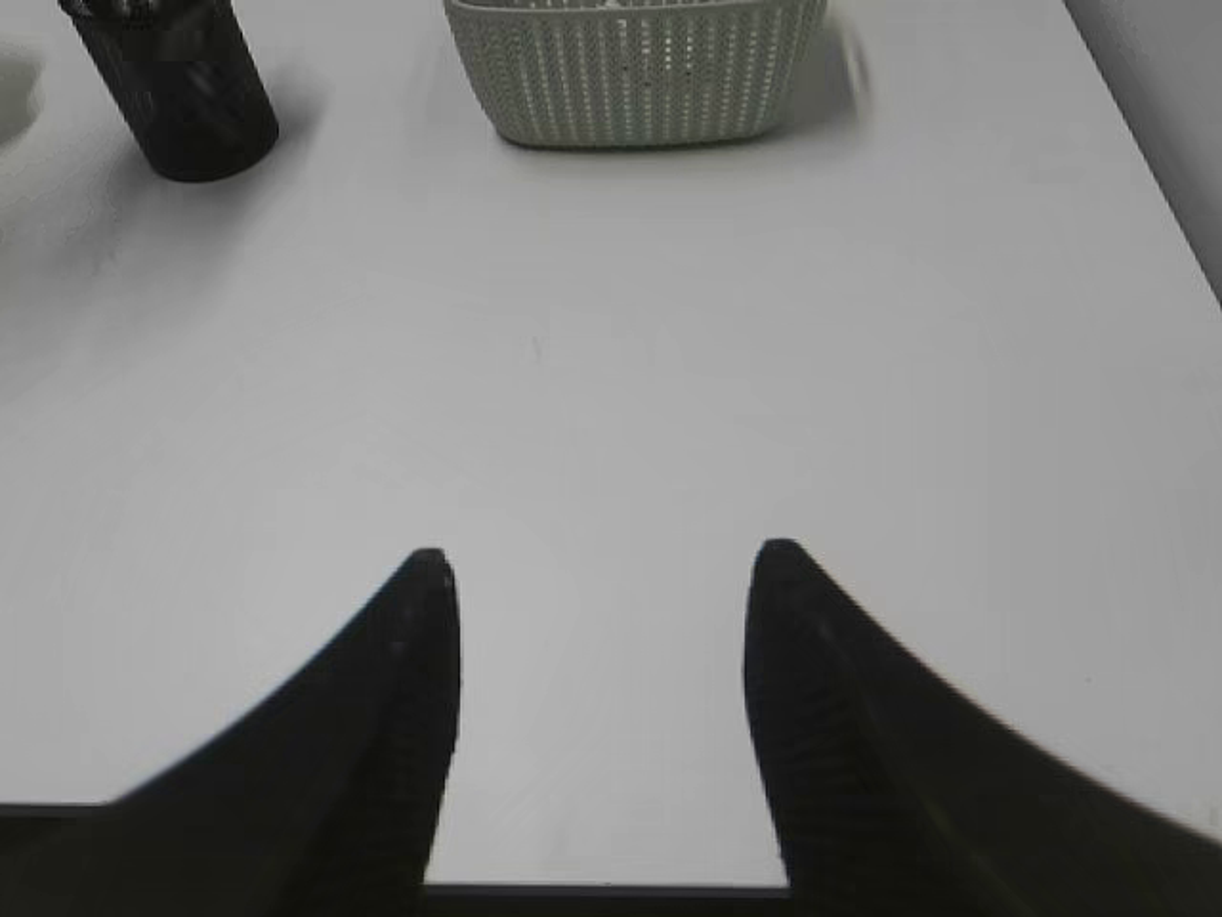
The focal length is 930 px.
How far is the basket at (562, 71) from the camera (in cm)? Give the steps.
Physical size ≈ 16.4 cm
Opposite edges: (468, 73), (793, 73)
Apparent size = 793 - 468 = 325 px
Depth = focal length × physical size / apparent size = 930 × 16.4 / 325 = 46.9 cm
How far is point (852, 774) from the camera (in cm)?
8.0
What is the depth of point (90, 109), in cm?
55.7
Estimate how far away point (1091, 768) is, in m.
0.30
